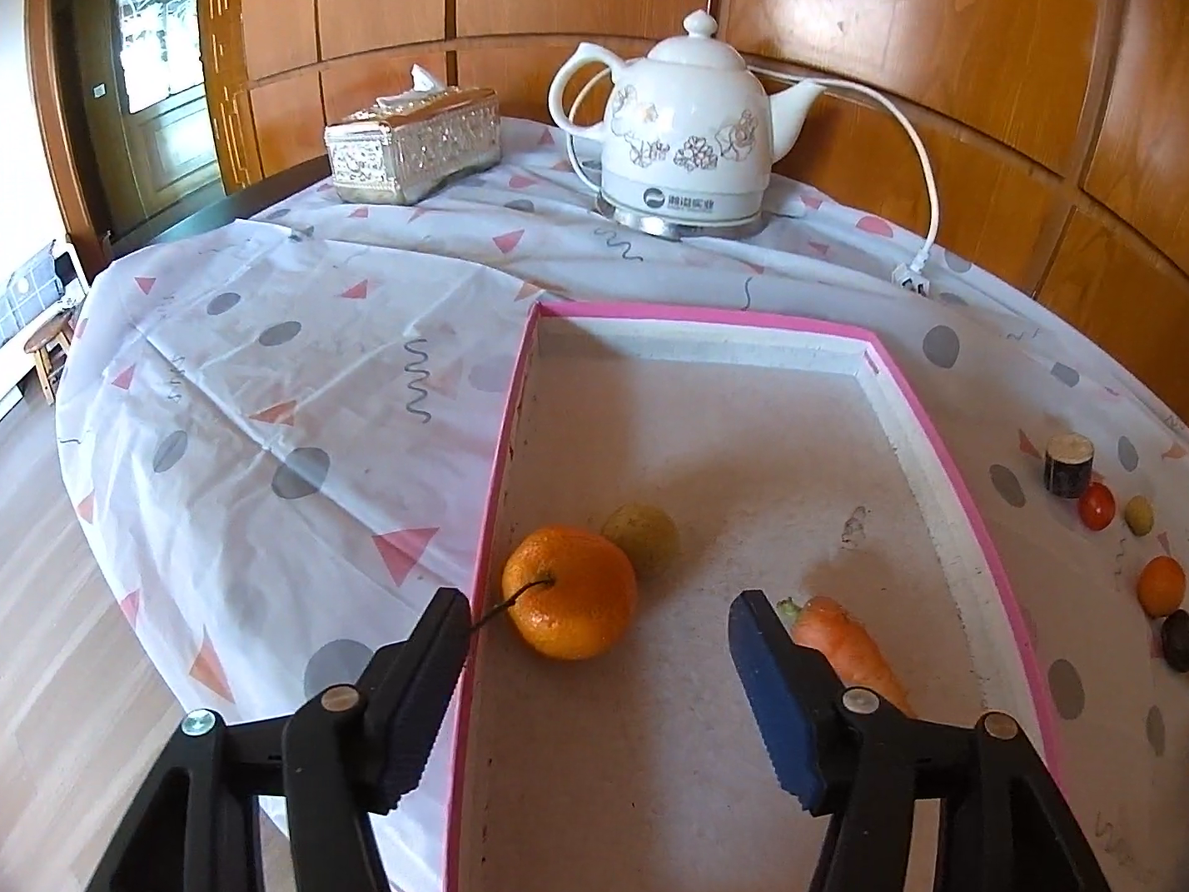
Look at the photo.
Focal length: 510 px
If you stood where the camera is, facing the same way, which way, right or left, would you turn your head to look straight at the carrot?
Right

Suppose the image is rotated 180 degrees. Which of the orange at 576,616 or the white kettle would end up nearer the top edge?
The orange

Which should you avoid if you want the smaller object, the orange at 576,616 or the tissue box at 395,150?
The tissue box

Ignoring the half of the frame that the carrot is missing from, which half remains to look at, left or right?
Right

